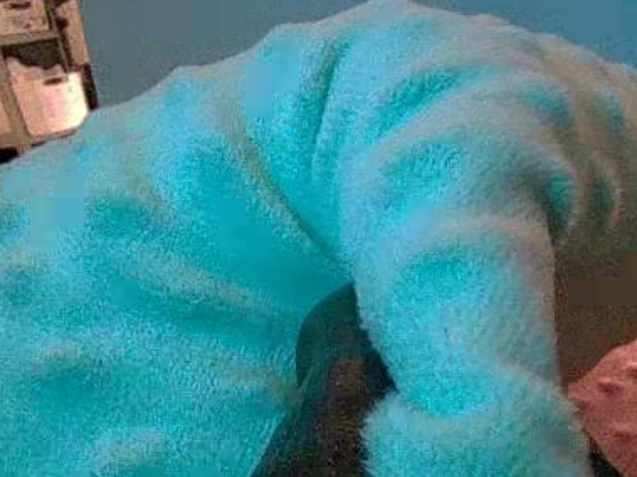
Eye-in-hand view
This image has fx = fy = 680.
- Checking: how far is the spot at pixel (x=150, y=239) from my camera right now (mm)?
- 106 mm
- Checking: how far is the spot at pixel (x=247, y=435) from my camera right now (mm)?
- 97 mm
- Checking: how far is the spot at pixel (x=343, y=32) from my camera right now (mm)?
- 107 mm
